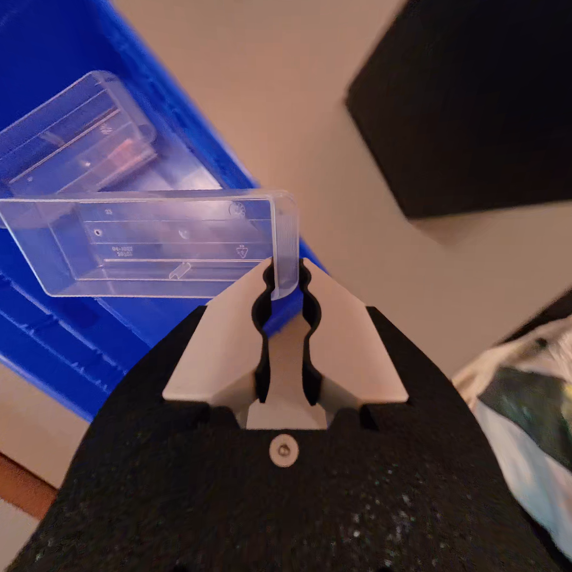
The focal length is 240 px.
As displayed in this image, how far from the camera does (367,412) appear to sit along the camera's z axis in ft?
0.203

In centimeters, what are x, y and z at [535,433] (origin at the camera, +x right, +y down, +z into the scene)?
(38.0, 22.6, 36.6)

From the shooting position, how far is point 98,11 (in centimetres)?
15.2

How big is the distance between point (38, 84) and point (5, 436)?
36.7cm

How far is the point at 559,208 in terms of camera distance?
321 millimetres

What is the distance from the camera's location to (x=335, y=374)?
7.0 cm

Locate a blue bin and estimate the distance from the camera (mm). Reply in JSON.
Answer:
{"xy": [77, 325], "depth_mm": 223}

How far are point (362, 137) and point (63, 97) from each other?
27.6 cm

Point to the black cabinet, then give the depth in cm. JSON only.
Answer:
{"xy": [483, 102], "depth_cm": 14.9}

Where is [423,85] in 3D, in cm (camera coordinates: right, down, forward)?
(10.0, -14.5, 17.3)

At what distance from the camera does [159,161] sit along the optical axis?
24.3 cm

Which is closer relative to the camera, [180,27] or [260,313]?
[260,313]

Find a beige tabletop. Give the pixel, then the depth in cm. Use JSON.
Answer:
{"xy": [278, 108], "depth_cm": 25.1}

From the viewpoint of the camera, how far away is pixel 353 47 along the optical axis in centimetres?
25.0

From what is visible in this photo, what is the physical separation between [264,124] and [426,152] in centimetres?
16.0

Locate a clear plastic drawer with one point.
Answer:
(148, 244)

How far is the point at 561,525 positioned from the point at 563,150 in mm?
533

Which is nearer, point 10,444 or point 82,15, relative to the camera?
point 82,15

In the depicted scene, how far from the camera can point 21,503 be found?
27.4 centimetres

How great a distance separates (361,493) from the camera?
4.4 cm

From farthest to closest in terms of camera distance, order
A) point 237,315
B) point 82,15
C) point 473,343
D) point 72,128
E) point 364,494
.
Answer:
1. point 473,343
2. point 72,128
3. point 82,15
4. point 237,315
5. point 364,494
